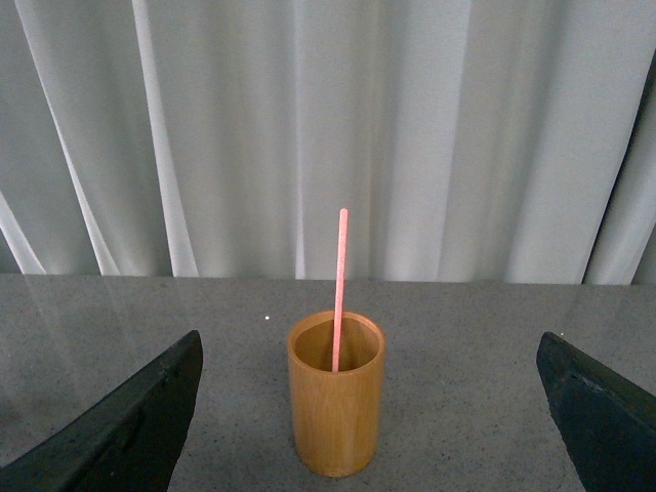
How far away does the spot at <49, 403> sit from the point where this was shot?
It's 45 cm away.
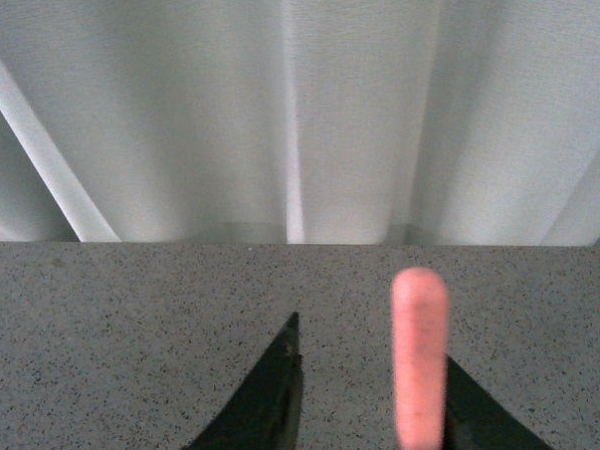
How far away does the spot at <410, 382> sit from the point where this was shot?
It's 7 cm away.
